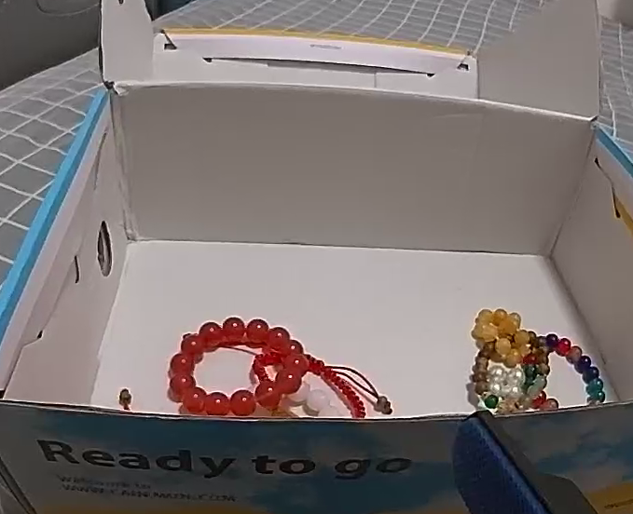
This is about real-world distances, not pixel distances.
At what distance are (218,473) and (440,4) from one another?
1.13 meters

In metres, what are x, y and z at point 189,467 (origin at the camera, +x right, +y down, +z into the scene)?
(-0.040, 0.070, 0.177)

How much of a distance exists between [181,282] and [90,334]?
0.09m

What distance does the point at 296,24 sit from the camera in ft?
3.09

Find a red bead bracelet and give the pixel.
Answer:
(235, 370)

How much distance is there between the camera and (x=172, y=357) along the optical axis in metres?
0.31

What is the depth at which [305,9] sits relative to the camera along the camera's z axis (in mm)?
1015

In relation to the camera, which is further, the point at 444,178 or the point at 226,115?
the point at 444,178

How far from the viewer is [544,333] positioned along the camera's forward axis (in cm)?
36.8

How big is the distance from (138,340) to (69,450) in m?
0.16

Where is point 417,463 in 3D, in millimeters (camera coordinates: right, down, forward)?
(36, 69, 183)

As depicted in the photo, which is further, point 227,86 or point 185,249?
point 185,249

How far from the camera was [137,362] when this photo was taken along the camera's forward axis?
31.1 centimetres

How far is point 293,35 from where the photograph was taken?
56.6cm

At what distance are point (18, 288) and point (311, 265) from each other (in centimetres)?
23.3

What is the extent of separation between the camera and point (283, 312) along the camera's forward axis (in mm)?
358

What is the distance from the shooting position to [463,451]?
0.363ft

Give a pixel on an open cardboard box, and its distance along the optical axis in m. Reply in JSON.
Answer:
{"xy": [375, 197], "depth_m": 0.392}

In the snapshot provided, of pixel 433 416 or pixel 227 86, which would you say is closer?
pixel 433 416
